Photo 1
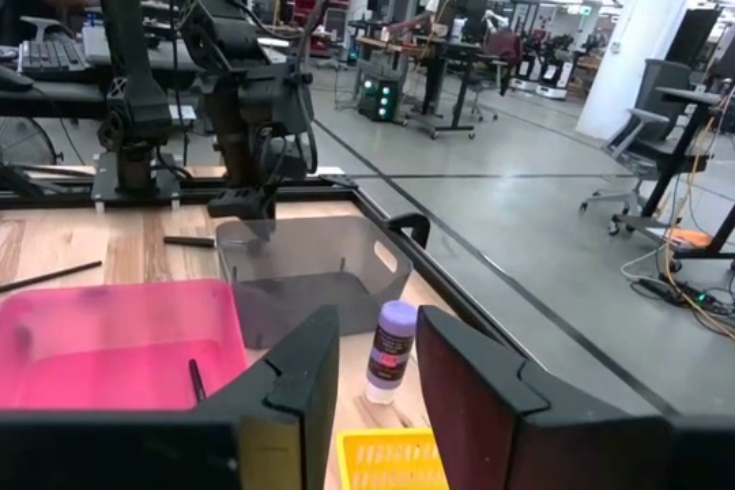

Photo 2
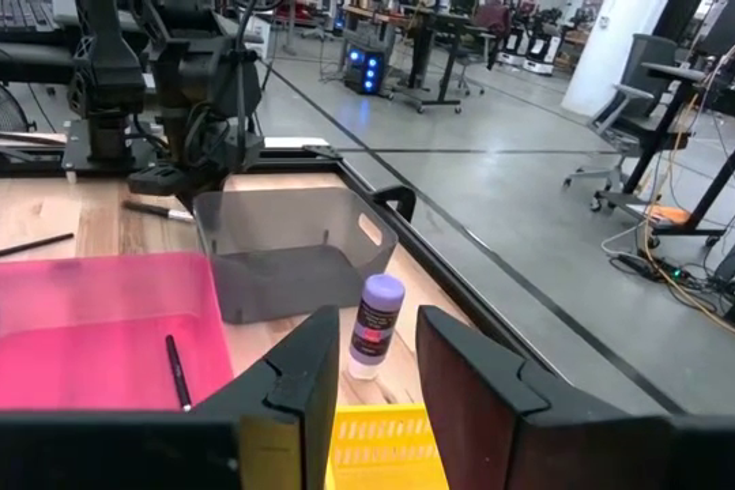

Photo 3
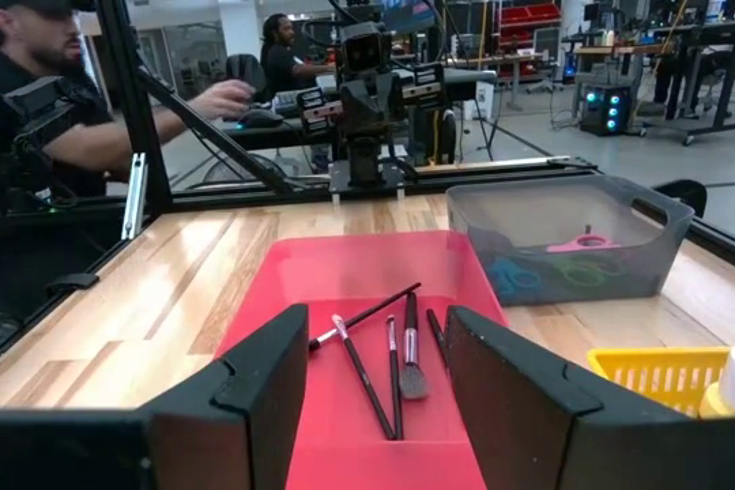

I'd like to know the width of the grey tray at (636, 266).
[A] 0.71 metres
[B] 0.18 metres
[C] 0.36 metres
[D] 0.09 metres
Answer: [B]
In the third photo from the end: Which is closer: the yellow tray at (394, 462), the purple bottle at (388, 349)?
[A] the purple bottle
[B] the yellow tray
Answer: [B]
